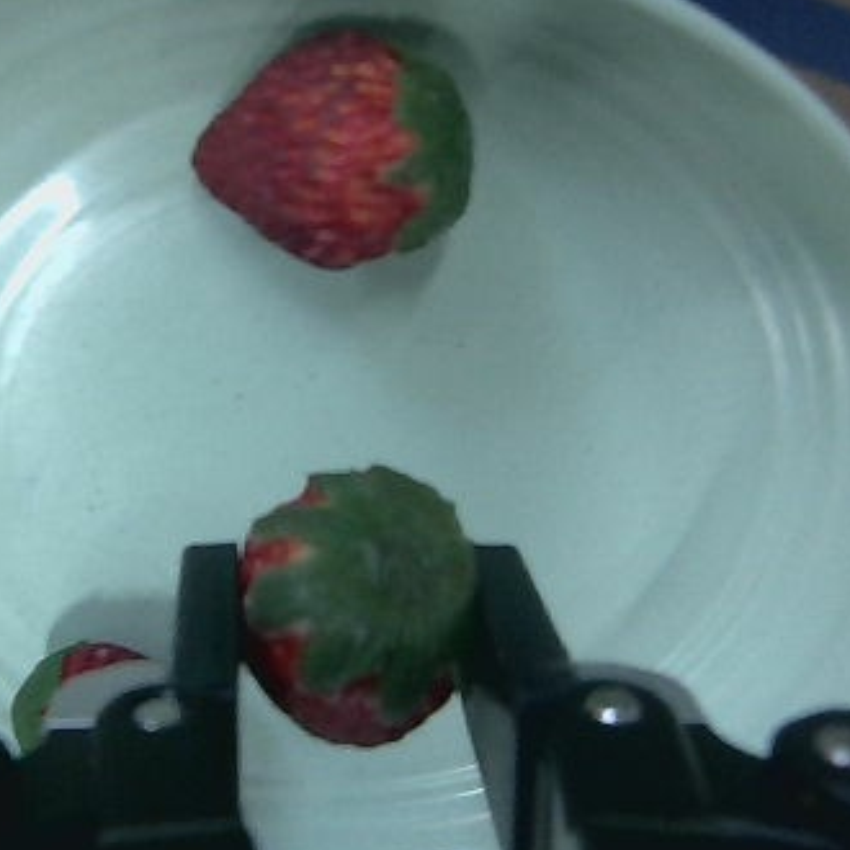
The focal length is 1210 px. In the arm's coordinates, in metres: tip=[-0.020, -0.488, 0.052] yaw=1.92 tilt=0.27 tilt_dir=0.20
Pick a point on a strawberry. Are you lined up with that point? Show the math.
Strawberry: pixel (359, 606)
Where the gripper would land: (355, 615)
Gap right in the picture ≈ 0.000 m
Gap up in the picture ≈ 0.020 m
Picture right, in the arm's axes = (cos(yaw), sin(yaw)) = (cos(1.92), sin(1.92)) = (-0.342, 0.940)
Picture up, in the arm's axes = (-sin(yaw), cos(yaw)) = (-0.940, -0.342)
Move = gap right × picture right + gap up × picture up = 0.000 × (-0.342, 0.940) + 0.020 × (-0.940, -0.342) = (-0.019, -0.007) m
Goal = tip + move = (-0.020, -0.488) + (-0.019, -0.007) = (-0.039, -0.495) m
Distance to move = √((-0.019)² + (-0.007)²) = 0.02025 m
Lined up (within 0.02 m)? 0.02025 ≥ 0.02, so no
